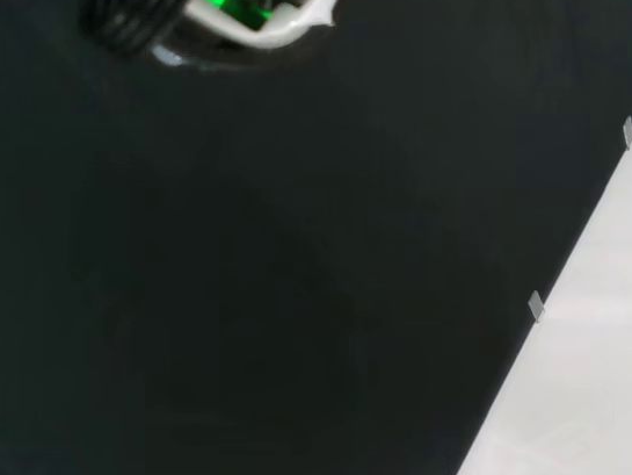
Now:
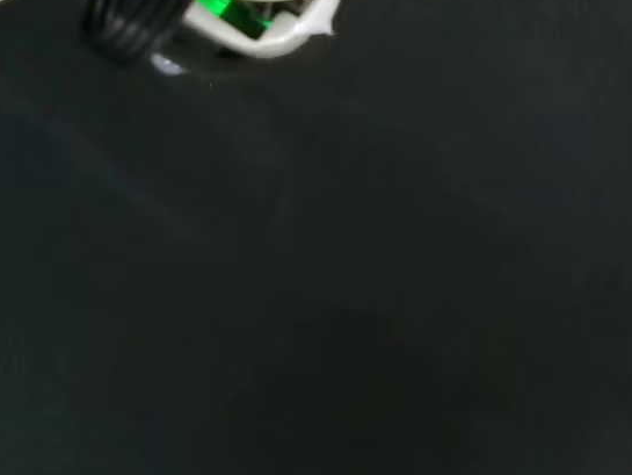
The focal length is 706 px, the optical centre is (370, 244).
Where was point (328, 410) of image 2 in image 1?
[248, 323]
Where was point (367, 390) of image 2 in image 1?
[285, 309]
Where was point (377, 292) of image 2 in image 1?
[313, 219]
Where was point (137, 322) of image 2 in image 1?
[85, 219]
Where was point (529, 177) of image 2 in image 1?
[467, 128]
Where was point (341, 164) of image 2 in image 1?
[306, 88]
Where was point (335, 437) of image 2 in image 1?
[249, 348]
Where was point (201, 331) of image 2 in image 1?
[145, 236]
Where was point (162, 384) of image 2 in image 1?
[100, 283]
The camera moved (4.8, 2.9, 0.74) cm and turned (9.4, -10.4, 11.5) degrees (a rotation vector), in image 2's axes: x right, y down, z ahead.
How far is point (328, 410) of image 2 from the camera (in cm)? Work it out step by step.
Same point in image 1: (248, 323)
Lens distortion: small
Without the rotation = (248, 323) rotated by (-9.4, 10.4, -11.5) degrees = (405, 452)
Shift in x = 405 − 328 = 77 px
Pixels from centre = 405 − 370 = 35 px
Depth = (focal length × move right − pixels from centre × move ahead) / shift = (706 × 4.8 − 35 × 0.74) / 77 = (3388.8 − 25.9) / 77 = 3362.9 / 77 = 43.7 cm
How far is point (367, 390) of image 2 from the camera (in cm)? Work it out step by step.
Same point in image 1: (285, 309)
Lens distortion: small
Without the rotation = (285, 309) rotated by (-9.4, 10.4, -11.5) degrees = (439, 431)
Shift in x = 439 − 367 = 72 px
Pixels from centre = 439 − 370 = 69 px
Depth = (focal length × move right − pixels from centre × move ahead) / shift = (706 × 4.8 − 69 × 0.74) / 72 = (3388.8 − 51.06) / 72 = 3337.74 / 72 = 46.4 cm
